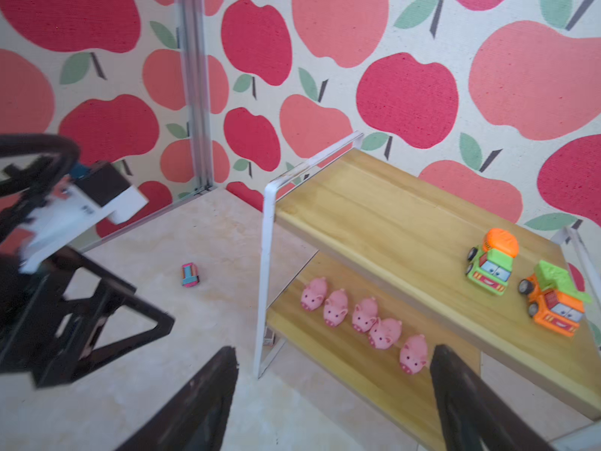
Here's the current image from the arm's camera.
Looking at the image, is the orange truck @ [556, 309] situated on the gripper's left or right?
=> Right.
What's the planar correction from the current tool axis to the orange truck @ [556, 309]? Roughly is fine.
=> Right 17 cm, then down 6 cm.
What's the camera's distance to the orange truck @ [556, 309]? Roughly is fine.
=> About 19 cm.
